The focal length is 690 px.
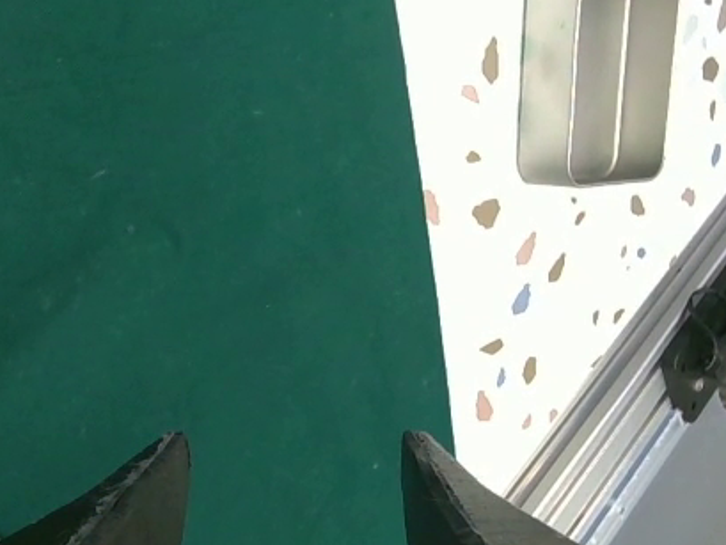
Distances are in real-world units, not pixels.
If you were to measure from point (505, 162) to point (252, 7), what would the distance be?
0.152m

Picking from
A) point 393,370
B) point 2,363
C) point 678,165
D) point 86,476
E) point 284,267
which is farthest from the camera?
point 678,165

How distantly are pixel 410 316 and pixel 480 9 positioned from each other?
14.1cm

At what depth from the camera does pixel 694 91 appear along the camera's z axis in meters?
0.453

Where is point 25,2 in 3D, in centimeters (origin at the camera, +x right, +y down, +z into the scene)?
(-9.6, -7.7, 19.8)

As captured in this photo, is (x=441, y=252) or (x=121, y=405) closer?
(x=121, y=405)

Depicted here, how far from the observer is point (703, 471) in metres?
0.550

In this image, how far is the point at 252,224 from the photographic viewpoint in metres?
0.257

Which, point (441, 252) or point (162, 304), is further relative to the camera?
point (441, 252)

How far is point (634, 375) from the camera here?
0.455 metres

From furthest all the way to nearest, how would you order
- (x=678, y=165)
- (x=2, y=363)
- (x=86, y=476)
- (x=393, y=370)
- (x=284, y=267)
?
(x=678, y=165)
(x=393, y=370)
(x=284, y=267)
(x=86, y=476)
(x=2, y=363)

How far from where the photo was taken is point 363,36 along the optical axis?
278mm

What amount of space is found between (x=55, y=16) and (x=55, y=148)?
3.8 centimetres

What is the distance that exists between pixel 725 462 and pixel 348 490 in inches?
16.32

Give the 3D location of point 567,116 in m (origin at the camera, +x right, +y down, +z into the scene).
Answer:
(0.094, -0.072, 0.329)

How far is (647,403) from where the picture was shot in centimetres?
47.6

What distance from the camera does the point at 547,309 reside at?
38.7 centimetres

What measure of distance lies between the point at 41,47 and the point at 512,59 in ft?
0.711

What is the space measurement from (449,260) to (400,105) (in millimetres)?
78

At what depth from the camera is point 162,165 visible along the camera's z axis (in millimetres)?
231

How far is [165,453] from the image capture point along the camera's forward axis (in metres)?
0.126

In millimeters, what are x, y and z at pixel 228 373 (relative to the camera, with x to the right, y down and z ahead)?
(-51, 38, 258)

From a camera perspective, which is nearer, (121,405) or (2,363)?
(2,363)
